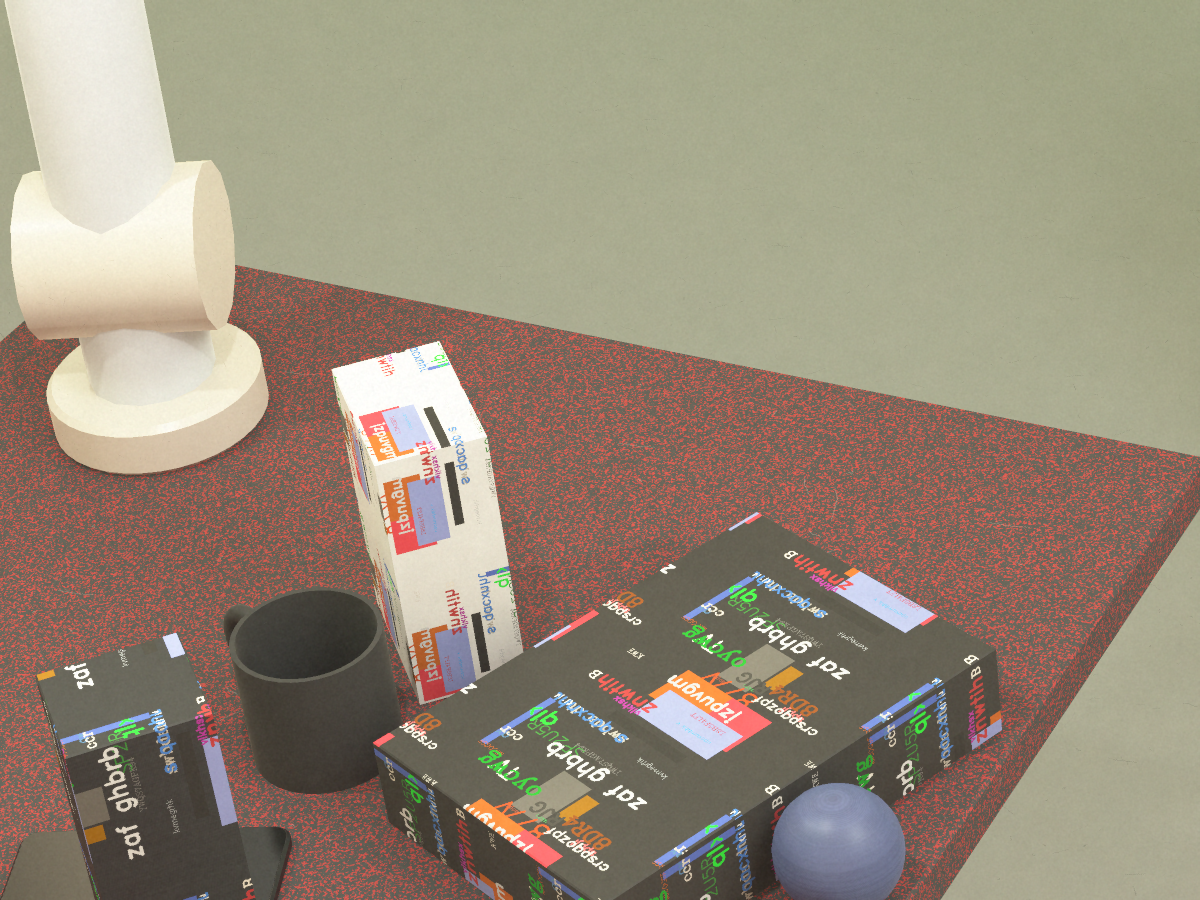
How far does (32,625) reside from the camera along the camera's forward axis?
207.4 cm

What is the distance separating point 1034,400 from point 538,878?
5.658 feet

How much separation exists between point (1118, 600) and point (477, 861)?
407 mm

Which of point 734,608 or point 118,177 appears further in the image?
point 118,177

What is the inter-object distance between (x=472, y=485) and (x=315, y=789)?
0.185 metres

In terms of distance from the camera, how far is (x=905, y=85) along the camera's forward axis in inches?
155.72

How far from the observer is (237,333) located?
2.247 m

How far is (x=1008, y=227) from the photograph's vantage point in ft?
12.076

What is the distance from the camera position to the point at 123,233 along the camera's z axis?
212.2 cm

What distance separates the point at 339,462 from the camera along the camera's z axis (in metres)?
2.175

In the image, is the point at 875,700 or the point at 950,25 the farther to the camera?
the point at 950,25

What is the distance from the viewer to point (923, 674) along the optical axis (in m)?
1.845

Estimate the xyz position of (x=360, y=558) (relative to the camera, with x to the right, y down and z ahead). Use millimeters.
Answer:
(-141, 64, 2089)

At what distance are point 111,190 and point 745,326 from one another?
1.539 m

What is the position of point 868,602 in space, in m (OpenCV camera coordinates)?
(0.144, 0.082, 1.902)

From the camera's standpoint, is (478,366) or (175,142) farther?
(175,142)

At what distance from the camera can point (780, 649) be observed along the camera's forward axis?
6.159 ft
